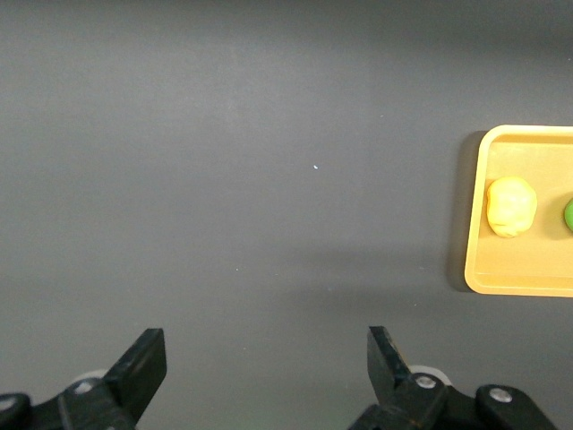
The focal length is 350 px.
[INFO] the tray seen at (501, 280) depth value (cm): 55
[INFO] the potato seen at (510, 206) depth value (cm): 50
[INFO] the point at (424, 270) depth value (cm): 57
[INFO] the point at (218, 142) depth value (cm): 55
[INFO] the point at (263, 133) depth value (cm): 54
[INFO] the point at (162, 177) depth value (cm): 56
